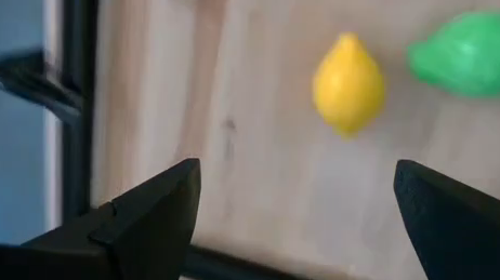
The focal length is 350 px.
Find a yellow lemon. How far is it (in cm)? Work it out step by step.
Position in the image: (347, 85)
Opposite edges: (324, 56), (373, 119)
Apparent size = sqrt((373 - 324)^2 + (119 - 56)^2) = 80 px
True size: about 4.9 cm
Distance = focal length * true size / apparent size = 350 * 4.9 / 80 = 21.4 cm
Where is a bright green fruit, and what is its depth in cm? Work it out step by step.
Position in the image: (466, 53)
Opposite edges: (466, 12), (466, 95)
Apparent size = 95 - 12 = 83 px
True size: about 4.6 cm
Distance = focal length * true size / apparent size = 350 * 4.6 / 83 = 19.4 cm
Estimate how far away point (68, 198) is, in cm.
31.3
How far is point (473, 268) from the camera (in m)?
0.073
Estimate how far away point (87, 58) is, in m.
0.267
